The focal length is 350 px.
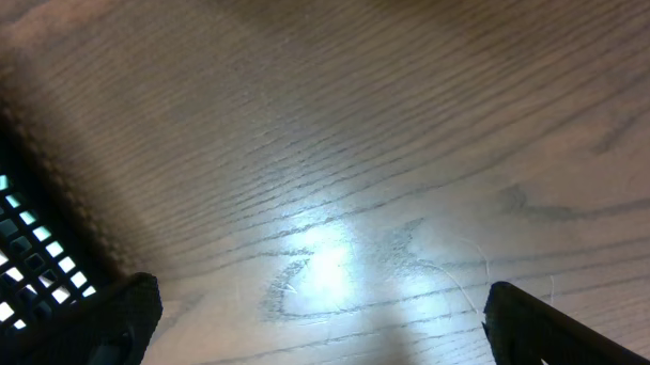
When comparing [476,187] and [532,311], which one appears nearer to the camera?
[532,311]

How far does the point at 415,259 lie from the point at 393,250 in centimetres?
1.5

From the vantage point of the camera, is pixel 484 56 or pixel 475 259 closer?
pixel 484 56

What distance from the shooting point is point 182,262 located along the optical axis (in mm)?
238

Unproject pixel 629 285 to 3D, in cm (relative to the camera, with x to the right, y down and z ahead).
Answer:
(18.6, 6.3, 21.4)

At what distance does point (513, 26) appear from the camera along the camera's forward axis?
0.17 metres

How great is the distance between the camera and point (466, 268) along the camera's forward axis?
0.22m

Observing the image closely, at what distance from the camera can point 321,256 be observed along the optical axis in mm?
227

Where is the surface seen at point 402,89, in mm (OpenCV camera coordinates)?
(42, -50, 186)

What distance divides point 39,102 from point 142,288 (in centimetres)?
19.0

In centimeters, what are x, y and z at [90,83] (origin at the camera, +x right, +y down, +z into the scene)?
(-13.9, -5.8, 20.0)

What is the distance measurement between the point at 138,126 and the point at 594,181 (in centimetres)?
26.6

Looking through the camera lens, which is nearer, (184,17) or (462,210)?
(184,17)

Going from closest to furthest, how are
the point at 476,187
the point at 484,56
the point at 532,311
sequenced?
the point at 532,311
the point at 484,56
the point at 476,187

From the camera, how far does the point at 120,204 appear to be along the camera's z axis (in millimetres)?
226

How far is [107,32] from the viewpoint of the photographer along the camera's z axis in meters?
0.19

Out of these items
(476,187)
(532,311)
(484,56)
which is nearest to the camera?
(532,311)

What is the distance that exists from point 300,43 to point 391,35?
0.156ft

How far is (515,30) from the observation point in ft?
0.56

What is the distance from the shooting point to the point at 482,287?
0.22 m

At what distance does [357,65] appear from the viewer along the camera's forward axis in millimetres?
184

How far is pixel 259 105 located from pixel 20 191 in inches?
6.24

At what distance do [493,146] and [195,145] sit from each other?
173 mm
